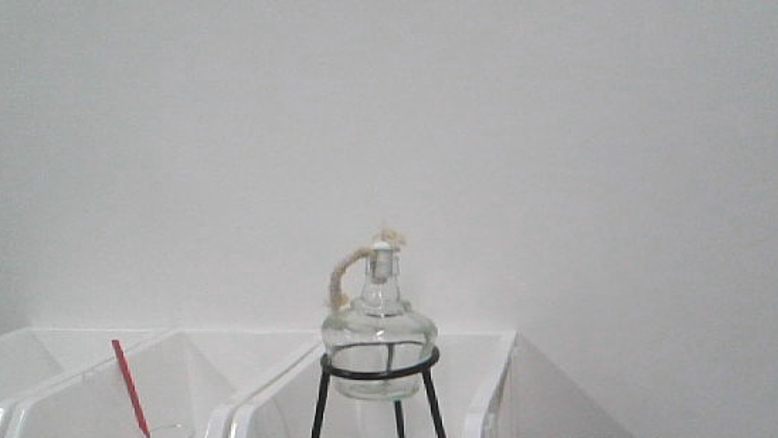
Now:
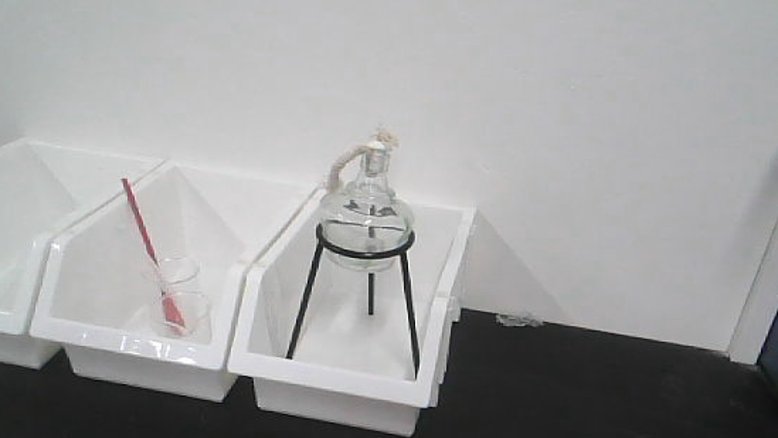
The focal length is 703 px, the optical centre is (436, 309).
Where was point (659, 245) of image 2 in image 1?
[750, 347]
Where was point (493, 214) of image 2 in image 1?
[538, 336]
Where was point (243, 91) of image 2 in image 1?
[248, 239]
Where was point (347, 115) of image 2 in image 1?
[360, 247]
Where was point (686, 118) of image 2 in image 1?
[746, 188]
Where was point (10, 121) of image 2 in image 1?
[16, 310]
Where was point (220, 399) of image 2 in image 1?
out of view
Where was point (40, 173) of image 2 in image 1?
[41, 360]
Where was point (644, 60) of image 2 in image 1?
[680, 132]
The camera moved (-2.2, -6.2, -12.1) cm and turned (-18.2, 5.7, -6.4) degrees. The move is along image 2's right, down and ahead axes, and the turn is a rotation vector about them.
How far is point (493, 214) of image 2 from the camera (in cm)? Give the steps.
Same point in image 1: (538, 336)
Lens distortion: small
Without the rotation = (538, 336) rotated by (18.2, -5.7, 6.4) degrees = (478, 116)
Shift in y = 116 − 214 = -98 px
Pixels from centre = 116 − 309 = -193 px
Depth = (focal length × move down − pixels from centre × move ahead) / shift = (703 × (-6.2) − (-193) × (-12.1)) / (-98) = (-4358.6 − 2335.3) / (-98) = -6693.9 / (-98) = 68.3 cm
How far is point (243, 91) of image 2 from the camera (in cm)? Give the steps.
Same point in image 1: (248, 239)
Lens distortion: small
Without the rotation = (248, 239) rotated by (18.2, -5.7, 6.4) degrees = (172, -38)
Shift in y = -38 − 91 = -129 px
Pixels from centre = -38 − 309 = -347 px
Depth = (focal length × move down − pixels from centre × move ahead) / shift = (703 × (-6.2) − (-347) × (-12.1)) / (-129) = (-4358.6 − 4198.7) / (-129) = -8557.3 / (-129) = 66.3 cm
